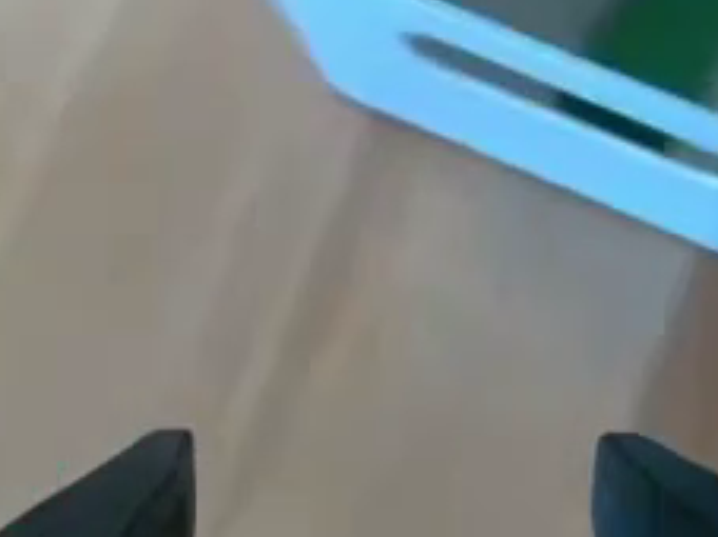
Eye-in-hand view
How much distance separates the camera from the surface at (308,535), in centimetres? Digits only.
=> 20.7
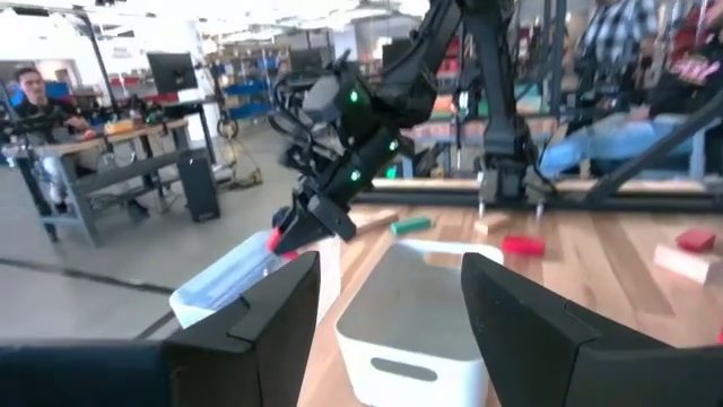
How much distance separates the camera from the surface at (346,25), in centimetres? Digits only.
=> 443.3
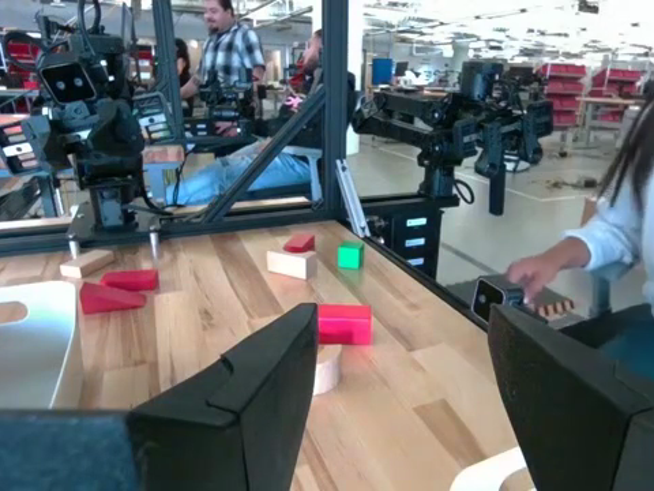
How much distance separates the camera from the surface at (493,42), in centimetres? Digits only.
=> 334.9
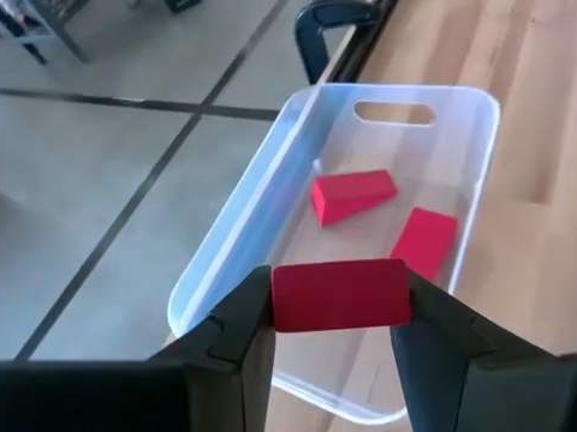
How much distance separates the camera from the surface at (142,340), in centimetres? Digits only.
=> 137.1
